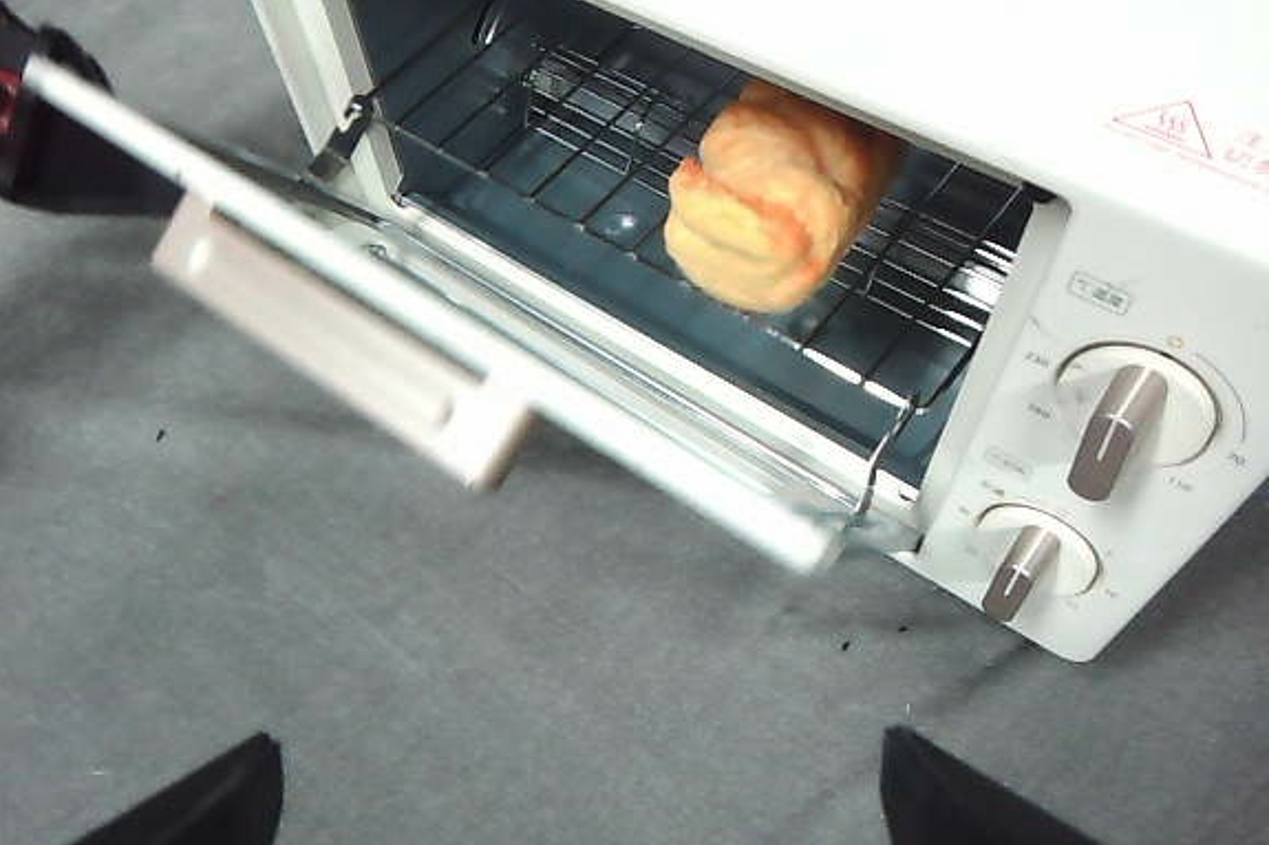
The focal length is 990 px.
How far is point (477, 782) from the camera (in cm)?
36.1
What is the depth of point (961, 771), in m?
0.107
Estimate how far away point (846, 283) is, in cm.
43.9
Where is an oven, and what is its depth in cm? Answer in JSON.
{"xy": [1016, 389], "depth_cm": 25.9}
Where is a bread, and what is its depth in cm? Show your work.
Pixel: (786, 179)
Edges: (700, 143), (845, 247)
Apparent size = sqrt((845 - 700)^2 + (247 - 143)^2) = 178 px
Actual size: about 5.3 cm
Distance from the camera = focal length * actual size / apparent size = 990 * 5.3 / 178 = 29.5 cm
